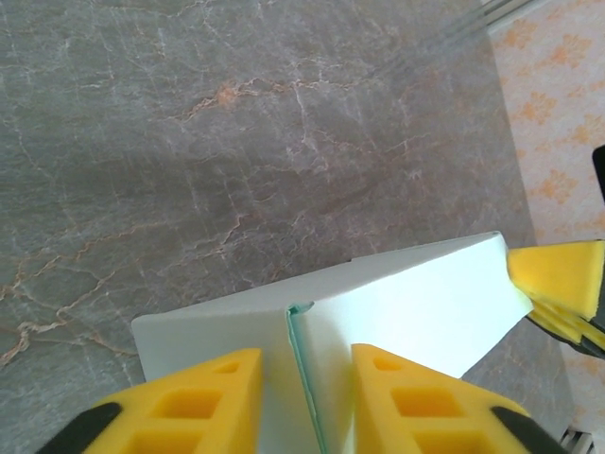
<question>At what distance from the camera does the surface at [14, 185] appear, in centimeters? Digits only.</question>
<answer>13.9</answer>
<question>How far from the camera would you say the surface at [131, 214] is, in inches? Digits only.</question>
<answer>6.6</answer>
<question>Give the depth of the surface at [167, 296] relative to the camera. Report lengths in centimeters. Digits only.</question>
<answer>17.0</answer>
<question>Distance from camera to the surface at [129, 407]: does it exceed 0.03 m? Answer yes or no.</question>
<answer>Yes</answer>
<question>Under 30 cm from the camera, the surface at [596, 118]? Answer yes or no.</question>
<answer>No</answer>
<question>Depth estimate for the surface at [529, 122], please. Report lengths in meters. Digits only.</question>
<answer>0.647</answer>
